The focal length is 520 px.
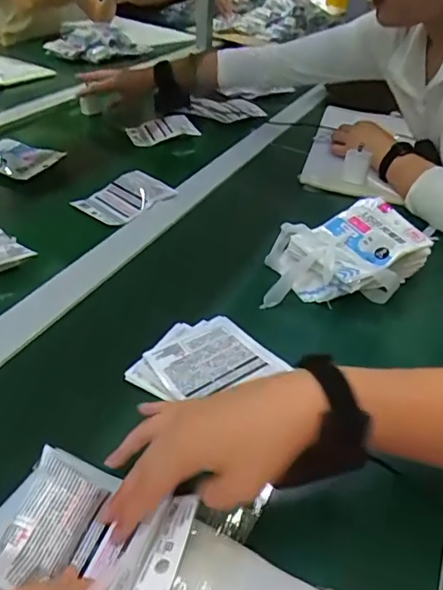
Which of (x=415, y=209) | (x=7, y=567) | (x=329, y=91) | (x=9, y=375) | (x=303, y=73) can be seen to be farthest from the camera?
(x=329, y=91)

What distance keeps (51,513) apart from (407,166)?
71.8cm

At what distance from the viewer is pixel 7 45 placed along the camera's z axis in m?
1.422

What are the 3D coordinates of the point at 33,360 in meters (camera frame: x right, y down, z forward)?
(-0.230, 0.080, 0.635)

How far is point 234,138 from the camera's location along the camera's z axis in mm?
1095

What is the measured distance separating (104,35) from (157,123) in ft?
1.658

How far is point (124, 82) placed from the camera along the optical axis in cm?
101.9

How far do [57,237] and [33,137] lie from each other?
73.2cm

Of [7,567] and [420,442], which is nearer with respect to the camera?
[7,567]

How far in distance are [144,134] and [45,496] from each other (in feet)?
2.612

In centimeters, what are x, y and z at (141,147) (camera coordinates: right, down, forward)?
(-14.9, -27.5, 96.6)

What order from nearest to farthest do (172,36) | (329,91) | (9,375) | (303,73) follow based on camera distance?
(9,375) < (303,73) < (329,91) < (172,36)

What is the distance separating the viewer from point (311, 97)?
1.207m

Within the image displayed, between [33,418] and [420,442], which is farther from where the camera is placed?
[33,418]

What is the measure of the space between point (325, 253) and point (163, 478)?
35.3cm

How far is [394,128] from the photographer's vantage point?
1.129 m

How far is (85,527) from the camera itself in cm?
34.8

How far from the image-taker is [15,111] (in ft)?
3.371

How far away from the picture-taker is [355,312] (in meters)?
0.622

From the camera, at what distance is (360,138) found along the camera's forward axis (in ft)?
2.983

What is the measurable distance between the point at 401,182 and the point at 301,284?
33.9cm

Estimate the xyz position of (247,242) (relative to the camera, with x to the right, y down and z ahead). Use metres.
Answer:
(0.055, -0.113, 1.118)

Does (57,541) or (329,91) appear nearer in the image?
(57,541)
